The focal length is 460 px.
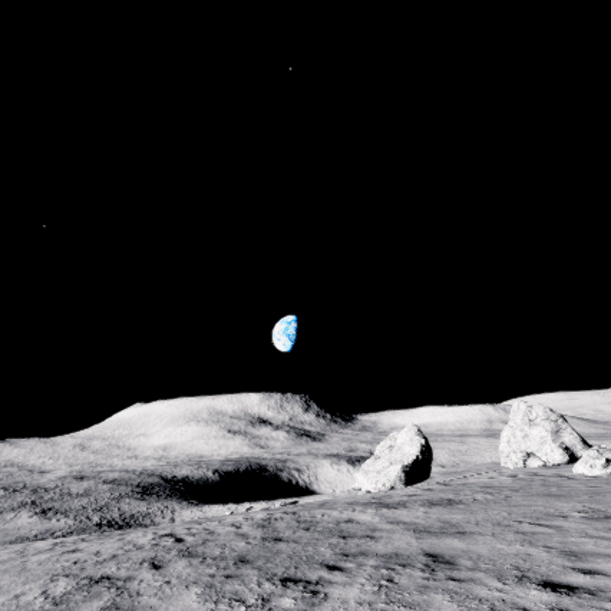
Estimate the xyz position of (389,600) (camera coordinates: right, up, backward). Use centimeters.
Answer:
(121, -435, -629)

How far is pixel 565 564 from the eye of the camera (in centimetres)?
752

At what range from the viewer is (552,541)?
9186 mm

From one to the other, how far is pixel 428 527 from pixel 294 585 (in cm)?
580

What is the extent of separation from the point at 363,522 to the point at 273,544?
346cm

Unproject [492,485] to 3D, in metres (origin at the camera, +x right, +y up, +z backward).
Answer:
(8.39, -8.37, -20.44)

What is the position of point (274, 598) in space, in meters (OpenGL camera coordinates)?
(-0.50, -4.70, -6.72)

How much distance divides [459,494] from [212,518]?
55.0 ft

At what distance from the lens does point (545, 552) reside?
8341mm

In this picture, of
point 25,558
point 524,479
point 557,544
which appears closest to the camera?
point 557,544

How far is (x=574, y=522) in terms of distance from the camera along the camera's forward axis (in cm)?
1087

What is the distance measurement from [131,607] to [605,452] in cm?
2269

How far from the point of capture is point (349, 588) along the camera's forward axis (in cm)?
693

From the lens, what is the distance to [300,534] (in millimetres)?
12312

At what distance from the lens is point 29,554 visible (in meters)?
14.5

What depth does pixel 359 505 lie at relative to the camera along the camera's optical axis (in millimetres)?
18581

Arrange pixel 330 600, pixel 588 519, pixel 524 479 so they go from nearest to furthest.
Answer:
pixel 330 600, pixel 588 519, pixel 524 479

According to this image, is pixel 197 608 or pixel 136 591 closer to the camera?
pixel 197 608

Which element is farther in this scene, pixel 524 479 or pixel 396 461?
pixel 396 461

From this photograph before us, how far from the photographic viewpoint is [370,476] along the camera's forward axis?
38516 mm

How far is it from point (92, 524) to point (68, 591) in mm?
70223

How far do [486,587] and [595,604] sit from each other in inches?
55.2
